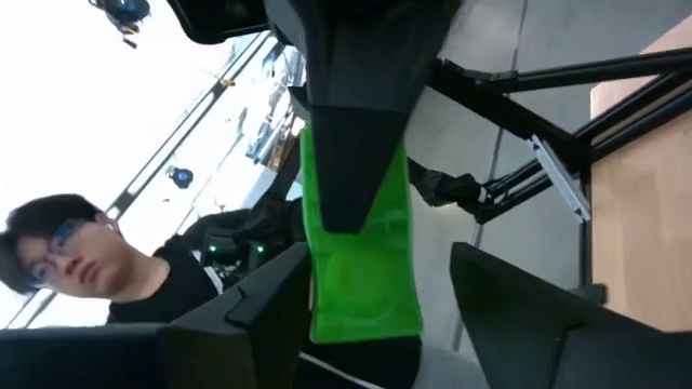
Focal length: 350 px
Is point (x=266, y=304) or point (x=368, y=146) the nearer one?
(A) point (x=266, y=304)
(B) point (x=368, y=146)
A
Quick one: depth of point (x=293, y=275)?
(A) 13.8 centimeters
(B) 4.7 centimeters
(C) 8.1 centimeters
C
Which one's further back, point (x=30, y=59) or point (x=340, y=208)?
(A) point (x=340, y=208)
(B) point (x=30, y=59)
B
